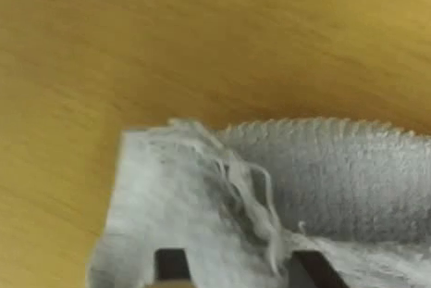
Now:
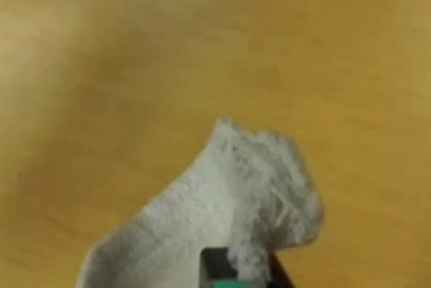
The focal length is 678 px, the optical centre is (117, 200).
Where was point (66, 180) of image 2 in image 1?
out of view
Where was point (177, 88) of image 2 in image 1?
out of view
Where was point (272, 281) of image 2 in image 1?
on the gripper
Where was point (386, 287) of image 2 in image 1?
out of view
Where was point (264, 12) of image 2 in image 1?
out of view
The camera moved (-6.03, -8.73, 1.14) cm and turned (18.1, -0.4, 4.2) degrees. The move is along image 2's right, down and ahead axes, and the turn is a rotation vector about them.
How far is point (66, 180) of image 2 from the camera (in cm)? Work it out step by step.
In image 1: out of view, so can't triangulate
Estimated depth ≈ 32.5 cm
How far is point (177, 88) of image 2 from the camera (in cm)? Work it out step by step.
In image 1: out of view, so can't triangulate
Estimated depth ≈ 30.8 cm
